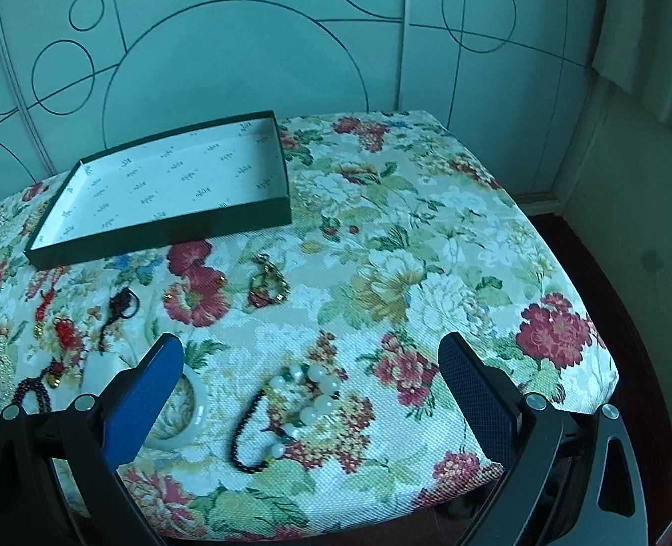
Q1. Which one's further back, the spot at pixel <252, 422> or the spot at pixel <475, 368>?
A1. The spot at pixel <252, 422>

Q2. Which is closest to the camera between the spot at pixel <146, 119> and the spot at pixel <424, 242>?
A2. The spot at pixel <424, 242>

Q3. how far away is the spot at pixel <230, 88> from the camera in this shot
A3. 16.7in

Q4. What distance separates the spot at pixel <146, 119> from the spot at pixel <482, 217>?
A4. 21.5in

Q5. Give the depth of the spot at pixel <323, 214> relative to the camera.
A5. 12.1in

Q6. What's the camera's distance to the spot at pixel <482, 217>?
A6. 12.3in

